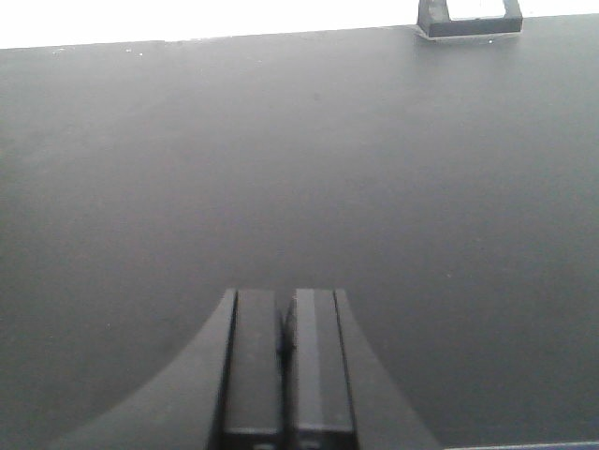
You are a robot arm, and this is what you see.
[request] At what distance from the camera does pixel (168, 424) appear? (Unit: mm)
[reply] 68 millimetres
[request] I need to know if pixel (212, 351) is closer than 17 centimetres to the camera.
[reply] yes
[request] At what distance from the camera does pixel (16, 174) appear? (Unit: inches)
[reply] 18.1 inches
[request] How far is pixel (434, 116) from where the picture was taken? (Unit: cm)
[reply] 50.9 centimetres
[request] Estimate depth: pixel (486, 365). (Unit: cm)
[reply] 24.8 centimetres
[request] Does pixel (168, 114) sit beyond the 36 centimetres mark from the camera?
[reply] yes
